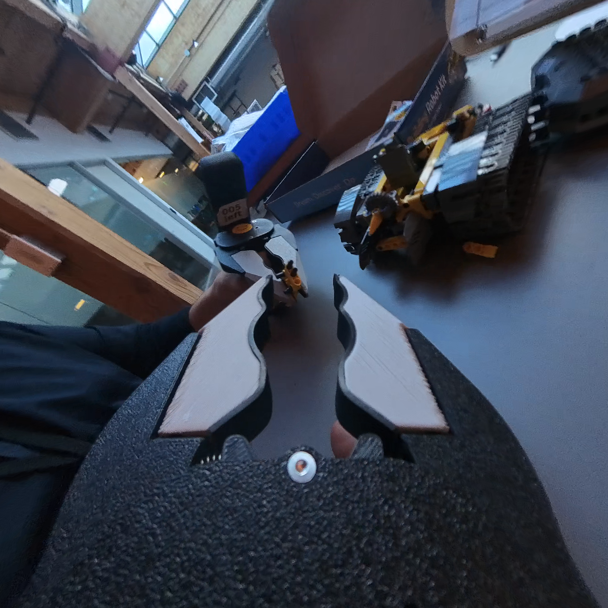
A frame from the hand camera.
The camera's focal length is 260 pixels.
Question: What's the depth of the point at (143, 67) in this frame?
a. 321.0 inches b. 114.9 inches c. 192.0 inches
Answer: c

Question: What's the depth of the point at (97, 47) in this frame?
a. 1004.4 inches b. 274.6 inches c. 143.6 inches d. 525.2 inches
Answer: c

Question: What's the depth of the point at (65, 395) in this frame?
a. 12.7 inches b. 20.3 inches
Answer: a

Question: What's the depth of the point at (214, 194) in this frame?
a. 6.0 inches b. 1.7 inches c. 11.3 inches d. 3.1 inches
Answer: c

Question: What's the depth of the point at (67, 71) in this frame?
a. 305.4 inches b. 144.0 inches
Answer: b

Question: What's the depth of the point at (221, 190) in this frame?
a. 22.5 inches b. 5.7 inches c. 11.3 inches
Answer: c

